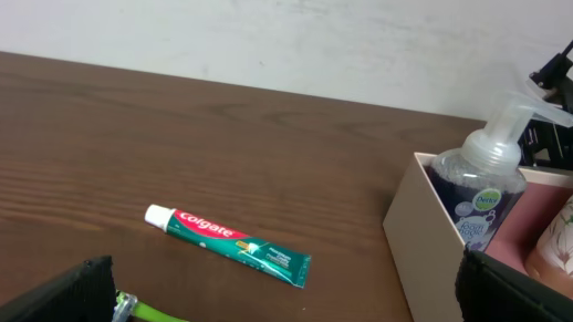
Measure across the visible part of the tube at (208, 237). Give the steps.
True span ≈ 14.6 cm
Edges: (145, 215), (307, 272)
Span in the image = √((307 - 145)² + (272 - 215)²) = 172 px
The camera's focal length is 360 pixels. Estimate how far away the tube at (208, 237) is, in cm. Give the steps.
Distance from the camera = focal length × true span / span in the image = 360 × 14.6 / 172 = 30.6 cm
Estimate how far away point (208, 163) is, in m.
0.412
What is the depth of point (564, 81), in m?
0.432
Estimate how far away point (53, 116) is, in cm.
43.4
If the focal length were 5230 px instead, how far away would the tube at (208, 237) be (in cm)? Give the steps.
Distance from the camera = focal length × true span / span in the image = 5230 × 14.6 / 172 = 443.9 cm
